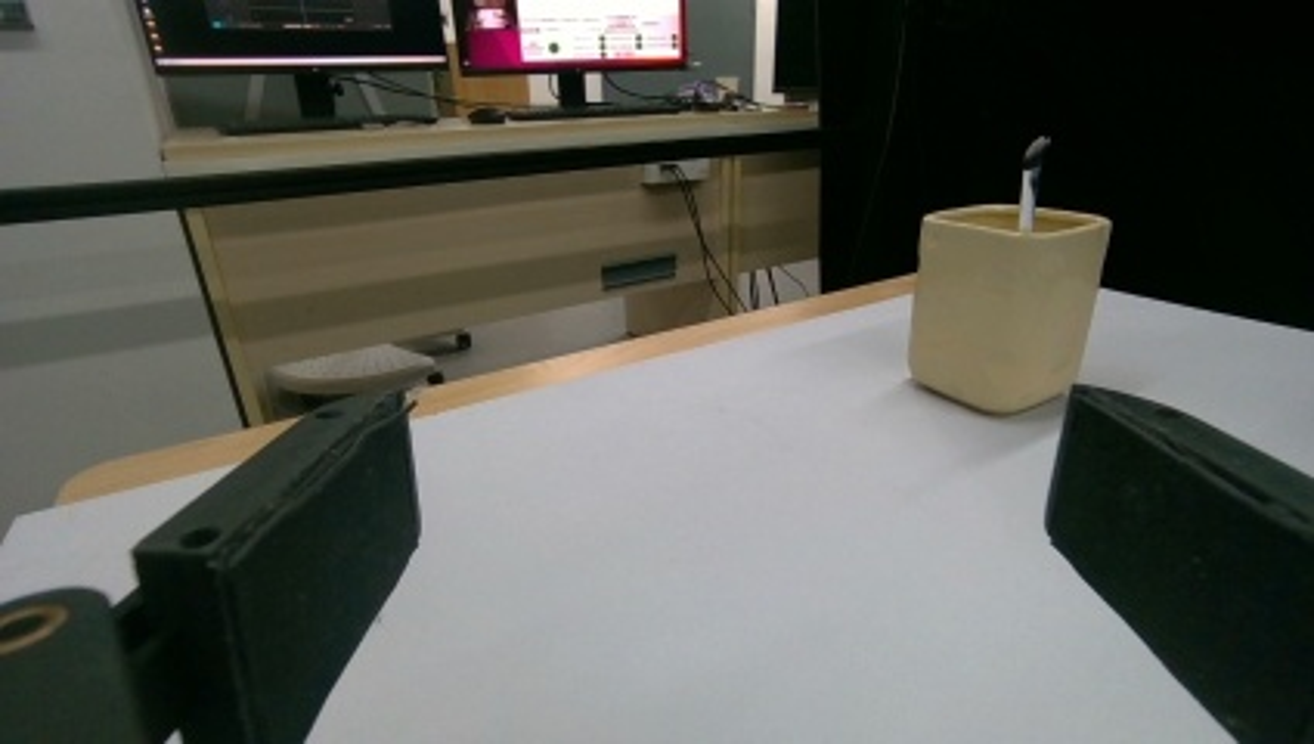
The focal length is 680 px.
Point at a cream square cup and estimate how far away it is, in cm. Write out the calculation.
Pixel: (1005, 289)
Edges: (995, 413), (1016, 228)
Apparent size = √((1016 − 995)² + (413 − 228)²) = 186 px
Actual size ≈ 10.7 cm
Distance = focal length × actual size / apparent size = 680 × 10.7 / 186 = 39.1 cm
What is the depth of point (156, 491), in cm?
34.7
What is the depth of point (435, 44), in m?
1.625
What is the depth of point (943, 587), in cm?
26.5
